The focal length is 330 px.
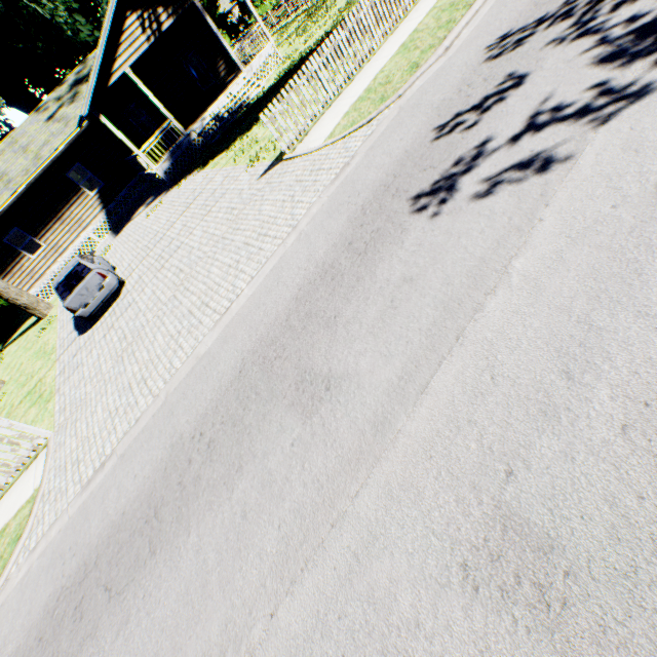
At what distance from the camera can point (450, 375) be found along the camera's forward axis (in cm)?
347

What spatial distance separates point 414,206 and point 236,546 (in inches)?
209

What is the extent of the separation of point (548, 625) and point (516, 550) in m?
0.42

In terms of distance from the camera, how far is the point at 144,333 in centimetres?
889

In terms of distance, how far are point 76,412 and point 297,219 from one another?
761 centimetres

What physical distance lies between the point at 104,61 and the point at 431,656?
2213cm

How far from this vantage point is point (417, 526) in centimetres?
290

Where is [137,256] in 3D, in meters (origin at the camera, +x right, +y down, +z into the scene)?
(-8.20, -3.10, 14.06)

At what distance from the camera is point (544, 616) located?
7.24 feet

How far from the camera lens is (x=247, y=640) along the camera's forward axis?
318 cm

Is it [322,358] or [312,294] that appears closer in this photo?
[322,358]

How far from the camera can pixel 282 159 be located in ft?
32.6

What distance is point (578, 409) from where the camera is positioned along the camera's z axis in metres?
2.70

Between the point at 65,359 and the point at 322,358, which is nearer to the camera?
the point at 322,358

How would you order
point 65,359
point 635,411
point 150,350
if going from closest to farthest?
point 635,411 → point 150,350 → point 65,359

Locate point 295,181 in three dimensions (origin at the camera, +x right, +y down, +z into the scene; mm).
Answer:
(-865, -3819, 8516)

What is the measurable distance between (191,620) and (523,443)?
13.0 ft

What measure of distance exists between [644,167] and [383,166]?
4.04 metres

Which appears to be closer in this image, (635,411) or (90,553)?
(635,411)

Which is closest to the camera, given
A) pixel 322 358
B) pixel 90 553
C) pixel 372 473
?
pixel 372 473

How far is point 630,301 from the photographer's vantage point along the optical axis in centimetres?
290

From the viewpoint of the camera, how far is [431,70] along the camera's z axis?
7602 millimetres

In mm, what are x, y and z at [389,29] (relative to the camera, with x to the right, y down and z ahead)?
(2076, -10170, 11164)
